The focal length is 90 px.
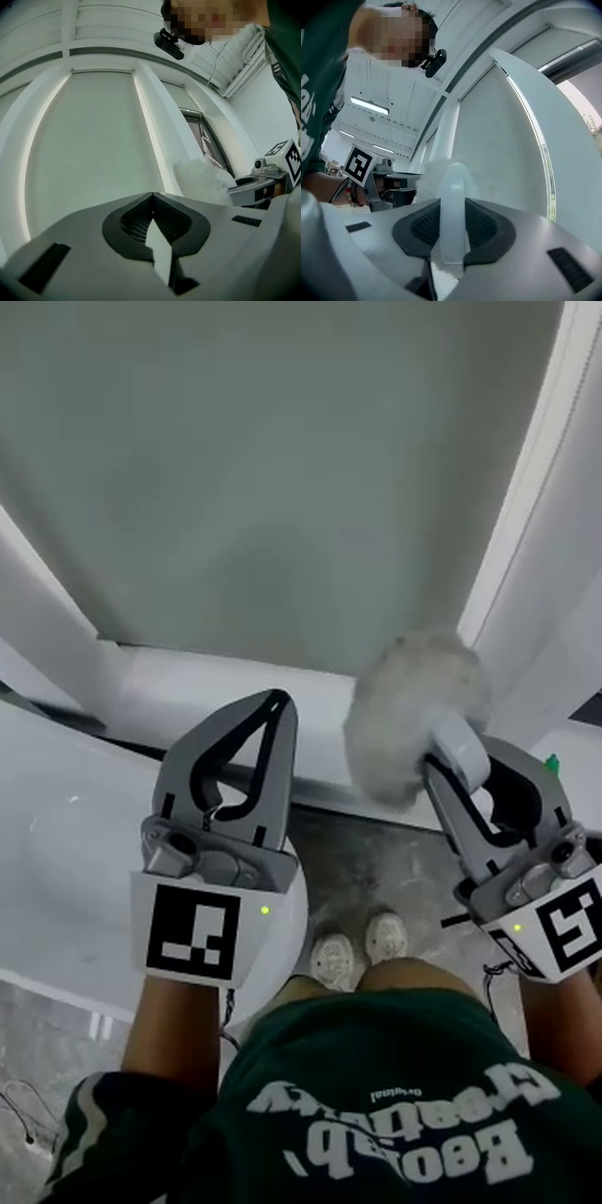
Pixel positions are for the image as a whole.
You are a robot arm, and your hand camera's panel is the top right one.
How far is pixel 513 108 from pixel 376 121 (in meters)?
3.313

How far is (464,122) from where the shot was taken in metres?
0.909

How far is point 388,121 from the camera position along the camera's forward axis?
241.3 cm

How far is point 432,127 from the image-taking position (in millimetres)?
2143

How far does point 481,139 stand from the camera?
584 millimetres

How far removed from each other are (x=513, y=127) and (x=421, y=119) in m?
2.308

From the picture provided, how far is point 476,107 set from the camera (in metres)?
0.788

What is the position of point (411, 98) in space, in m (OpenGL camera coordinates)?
(-0.889, 1.123, -1.723)

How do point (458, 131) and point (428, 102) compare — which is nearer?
point (458, 131)

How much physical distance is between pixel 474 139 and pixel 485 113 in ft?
0.745

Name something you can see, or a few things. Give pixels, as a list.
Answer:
- white plastic handle [454,206]

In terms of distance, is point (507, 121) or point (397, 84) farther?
point (397, 84)

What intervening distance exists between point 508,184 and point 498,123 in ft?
1.150

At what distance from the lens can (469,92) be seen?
3.696 ft

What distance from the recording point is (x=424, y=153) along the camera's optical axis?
2.543 meters

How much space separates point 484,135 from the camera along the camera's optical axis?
1.867 feet

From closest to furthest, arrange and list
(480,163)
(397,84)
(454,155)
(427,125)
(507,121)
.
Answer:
(507,121), (480,163), (454,155), (397,84), (427,125)

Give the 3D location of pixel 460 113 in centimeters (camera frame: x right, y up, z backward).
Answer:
(11.6, 49.3, -112.0)
